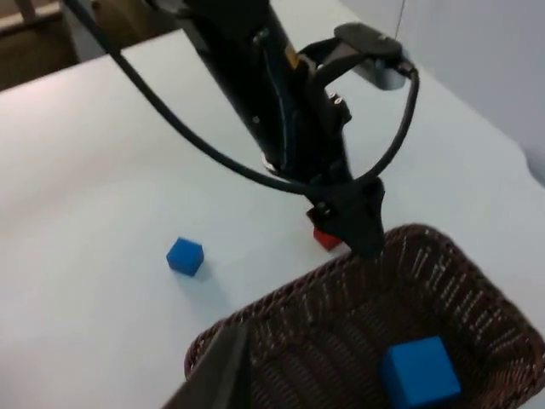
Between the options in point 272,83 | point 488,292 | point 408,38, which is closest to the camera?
point 272,83

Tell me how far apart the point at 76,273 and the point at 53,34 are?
1837 mm

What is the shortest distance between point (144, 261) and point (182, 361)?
0.131 meters

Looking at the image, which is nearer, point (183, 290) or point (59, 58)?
point (183, 290)

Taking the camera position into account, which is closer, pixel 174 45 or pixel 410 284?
pixel 410 284

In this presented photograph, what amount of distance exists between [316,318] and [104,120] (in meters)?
0.416

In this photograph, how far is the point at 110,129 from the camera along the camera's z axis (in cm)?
71.6

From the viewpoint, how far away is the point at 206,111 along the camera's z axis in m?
0.742

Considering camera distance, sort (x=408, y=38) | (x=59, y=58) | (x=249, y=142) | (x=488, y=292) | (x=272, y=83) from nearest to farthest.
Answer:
(x=272, y=83) → (x=488, y=292) → (x=249, y=142) → (x=408, y=38) → (x=59, y=58)

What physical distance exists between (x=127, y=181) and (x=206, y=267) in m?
0.168

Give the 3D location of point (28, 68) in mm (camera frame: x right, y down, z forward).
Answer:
(-914, -567, 1970)

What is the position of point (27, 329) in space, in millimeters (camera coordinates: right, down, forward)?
(-251, 114, 540)

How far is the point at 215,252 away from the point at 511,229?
1.175 feet

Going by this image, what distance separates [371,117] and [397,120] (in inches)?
1.43

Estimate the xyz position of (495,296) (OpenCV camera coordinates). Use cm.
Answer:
(21.4, 7.4, 50.0)

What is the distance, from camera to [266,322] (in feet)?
1.614

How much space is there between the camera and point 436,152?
27.83 inches

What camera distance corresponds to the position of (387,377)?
1.600 ft

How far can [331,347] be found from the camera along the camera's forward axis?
1.730ft

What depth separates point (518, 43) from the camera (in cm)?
64.8

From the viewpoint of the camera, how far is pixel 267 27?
313mm

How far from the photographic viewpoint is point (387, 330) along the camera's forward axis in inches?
21.27
